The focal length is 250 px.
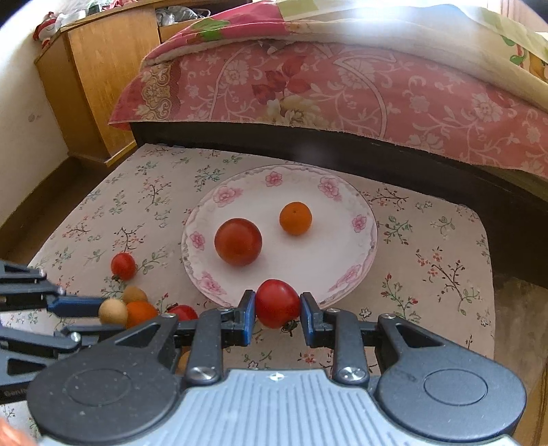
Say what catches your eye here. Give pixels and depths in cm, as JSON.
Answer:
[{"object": "white plate", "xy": [366, 247], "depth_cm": 21.4}, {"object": "small orange", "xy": [295, 219], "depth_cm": 24.5}, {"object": "floral cloth", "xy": [428, 268], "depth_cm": 22.2}, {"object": "big red tomato", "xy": [237, 241], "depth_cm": 21.9}, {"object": "wooden cabinet", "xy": [102, 79], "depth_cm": 55.5}, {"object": "pink floral quilt", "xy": [343, 90], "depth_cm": 26.2}]

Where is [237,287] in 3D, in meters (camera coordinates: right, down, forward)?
(-0.034, 0.044, 0.225)

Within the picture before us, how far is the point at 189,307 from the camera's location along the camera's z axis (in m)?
0.202

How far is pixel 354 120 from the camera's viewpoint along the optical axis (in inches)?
10.86

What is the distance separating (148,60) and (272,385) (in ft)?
1.784

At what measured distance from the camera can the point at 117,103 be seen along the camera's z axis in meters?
0.383

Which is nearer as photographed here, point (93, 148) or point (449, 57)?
point (449, 57)

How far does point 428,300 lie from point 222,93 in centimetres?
37.2

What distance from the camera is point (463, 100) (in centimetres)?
20.0

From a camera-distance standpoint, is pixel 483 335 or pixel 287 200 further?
pixel 287 200

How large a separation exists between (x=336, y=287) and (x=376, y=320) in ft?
0.159

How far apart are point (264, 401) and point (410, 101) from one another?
31.1 centimetres

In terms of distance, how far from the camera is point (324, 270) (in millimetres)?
229

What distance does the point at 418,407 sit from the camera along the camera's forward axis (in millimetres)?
37

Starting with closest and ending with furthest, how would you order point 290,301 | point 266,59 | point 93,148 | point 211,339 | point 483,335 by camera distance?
point 211,339 → point 290,301 → point 483,335 → point 266,59 → point 93,148

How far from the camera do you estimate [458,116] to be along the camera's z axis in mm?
211

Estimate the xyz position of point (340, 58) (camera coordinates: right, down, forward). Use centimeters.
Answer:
(7.7, -21.6, 24.4)

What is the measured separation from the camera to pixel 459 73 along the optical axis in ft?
0.635
